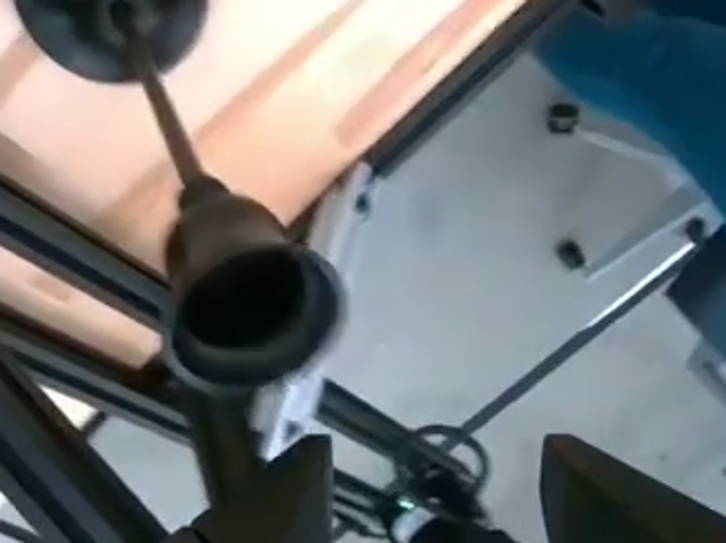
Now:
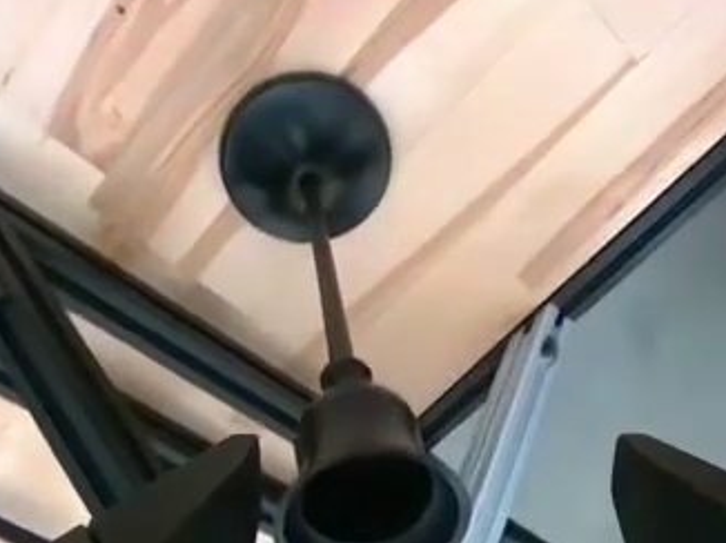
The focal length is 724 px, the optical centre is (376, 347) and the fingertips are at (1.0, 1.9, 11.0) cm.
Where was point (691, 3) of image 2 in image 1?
out of view
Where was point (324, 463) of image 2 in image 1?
[200, 272]
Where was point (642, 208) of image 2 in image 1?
[447, 71]
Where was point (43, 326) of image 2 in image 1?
out of view
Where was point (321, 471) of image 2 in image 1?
[200, 278]
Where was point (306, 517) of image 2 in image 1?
[186, 325]
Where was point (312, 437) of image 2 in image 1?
[181, 252]
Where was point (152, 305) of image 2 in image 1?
out of view
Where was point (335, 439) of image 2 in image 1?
[205, 248]
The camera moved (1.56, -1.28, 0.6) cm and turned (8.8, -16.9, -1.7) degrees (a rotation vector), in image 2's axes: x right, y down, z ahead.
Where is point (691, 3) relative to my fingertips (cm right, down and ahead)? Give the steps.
Same point in image 1: out of view, so can't triangulate
Depth by eye ≈ 26.0 cm
Right of the camera ≈ 11.5 cm
Down from the camera ≈ -12.5 cm
Offset = (right, down, depth) - fingertips = (11.5, -12.5, 26.0) - (1.0, 1.9, 11.0) = (10.5, -14.4, 15.0) cm
Would closing now pinch that exact spot? no
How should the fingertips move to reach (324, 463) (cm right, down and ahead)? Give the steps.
Same point in image 1: (200, 272)
Lens distortion: small
Without the rotation = (200, 272) rotated by (-8.8, 16.9, 1.7) degrees = (418, 383)
Disparity in x = 418 - 324 = 94 px
Pixels from centre = 418 - 376 = 42 px
Depth = (focal length * move right - pixels from centre * move ahead) / disparity = (724 * 1.56 - 42 * 0.6) / 94 = (1129.44 - 25.2) / 94 = 1104.24 / 94 = 11.7 cm
Right of the camera = (x - centre x) * depth / focal length = (324 - 376) * 11.7 / 724 = -0.8 cm
Down from the camera = (y - centre y) * depth / focal length = (463 - 347) * 11.7 / 724 = 1.9 cm
Offset = (right, down, depth) - fingertips = (-0.8, 1.9, 11.7) - (1.0, 1.9, 11.0) = (-1.8, 0.0, 0.7) cm
Would closing now pinch that exact spot? maybe
